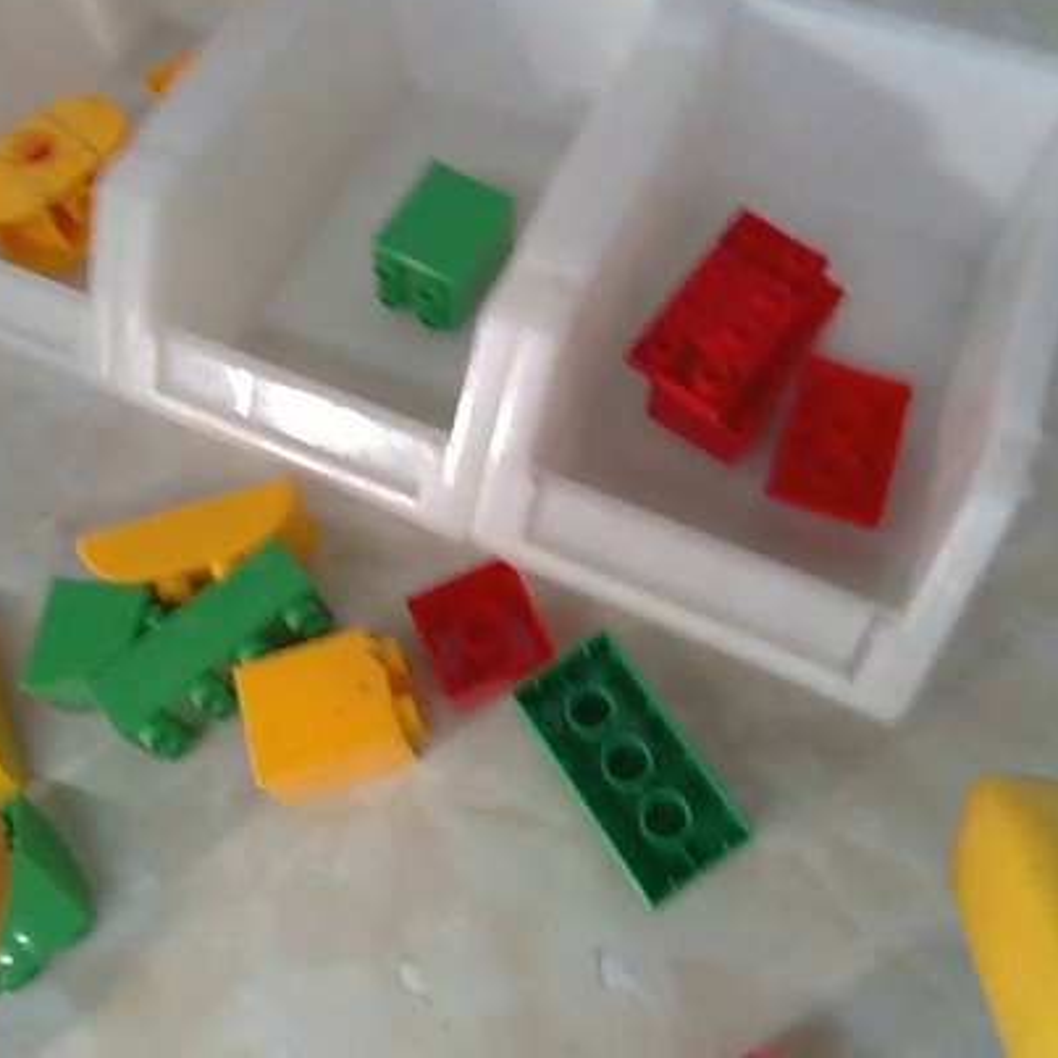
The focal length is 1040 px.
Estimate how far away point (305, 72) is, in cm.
33.2
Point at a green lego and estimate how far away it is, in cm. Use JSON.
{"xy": [641, 781], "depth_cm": 25.9}
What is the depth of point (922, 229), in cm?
34.5
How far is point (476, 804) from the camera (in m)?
0.282
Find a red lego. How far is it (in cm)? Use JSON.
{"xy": [838, 442], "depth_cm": 29.5}
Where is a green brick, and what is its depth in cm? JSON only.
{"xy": [164, 689], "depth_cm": 27.2}
